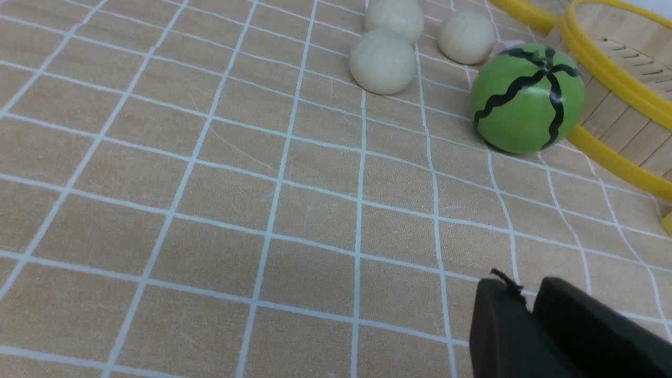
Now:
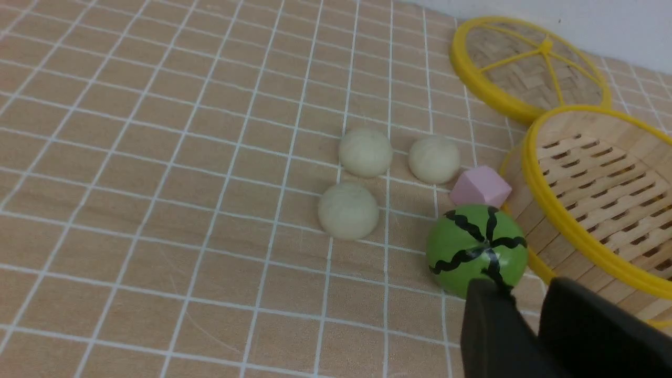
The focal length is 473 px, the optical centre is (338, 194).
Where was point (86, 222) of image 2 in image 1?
[90, 35]
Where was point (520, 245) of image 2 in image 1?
[579, 77]
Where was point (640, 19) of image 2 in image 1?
out of view
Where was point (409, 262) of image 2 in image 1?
[448, 122]
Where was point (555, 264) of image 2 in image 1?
[602, 131]
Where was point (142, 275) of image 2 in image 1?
[157, 89]
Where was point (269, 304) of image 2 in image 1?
[302, 133]
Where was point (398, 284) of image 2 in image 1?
[440, 137]
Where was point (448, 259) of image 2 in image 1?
[502, 91]
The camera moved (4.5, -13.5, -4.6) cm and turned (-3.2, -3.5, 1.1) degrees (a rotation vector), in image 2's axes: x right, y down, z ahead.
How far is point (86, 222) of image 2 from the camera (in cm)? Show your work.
In image 1: (90, 35)
Lens distortion: small
Without the rotation = (90, 35) rotated by (3.2, 3.5, -1.1) degrees = (118, 15)
Disparity in y = 15 - 222 = -207 px
Pixels from centre = 15 - 194 = -179 px
Depth = (focal length * move down - pixels from centre * move ahead) / disparity = (473 * (-13.5) - (-179) * (-4.6)) / (-207) = (-6385.5 - 823.4) / (-207) = -7208.9 / (-207) = 34.8 cm
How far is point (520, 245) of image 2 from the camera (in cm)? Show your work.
In image 1: (579, 77)
Lens distortion: small
Without the rotation = (579, 77) rotated by (3.2, 3.5, -1.1) degrees = (618, 39)
Disparity in y = 39 - 245 = -206 px
Pixels from centre = 39 - 194 = -155 px
Depth = (focal length * move down - pixels from centre * move ahead) / disparity = (473 * (-13.5) - (-155) * (-4.6)) / (-206) = (-6385.5 - 713) / (-206) = -7098.5 / (-206) = 34.5 cm
